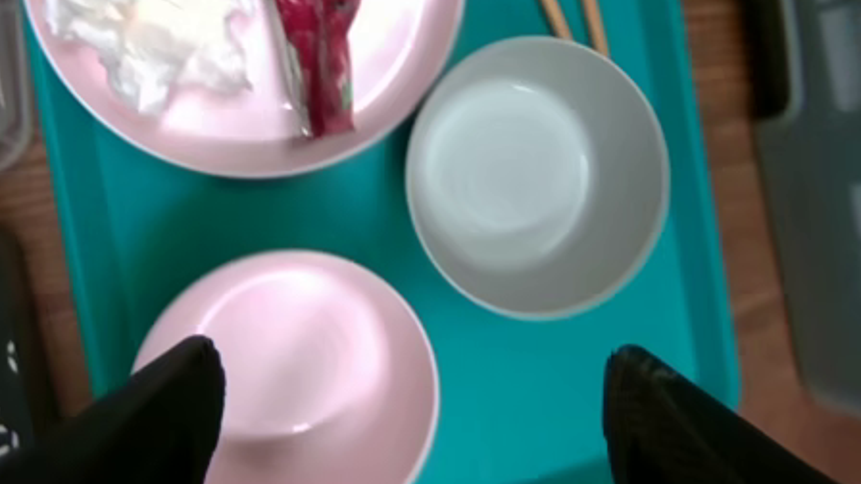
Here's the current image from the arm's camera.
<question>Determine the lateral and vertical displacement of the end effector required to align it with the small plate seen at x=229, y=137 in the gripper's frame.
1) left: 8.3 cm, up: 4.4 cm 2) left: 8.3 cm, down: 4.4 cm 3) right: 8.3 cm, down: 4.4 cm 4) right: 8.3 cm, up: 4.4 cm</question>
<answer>2</answer>
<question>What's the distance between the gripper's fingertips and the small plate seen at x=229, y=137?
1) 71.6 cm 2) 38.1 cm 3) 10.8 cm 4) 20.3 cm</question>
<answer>4</answer>
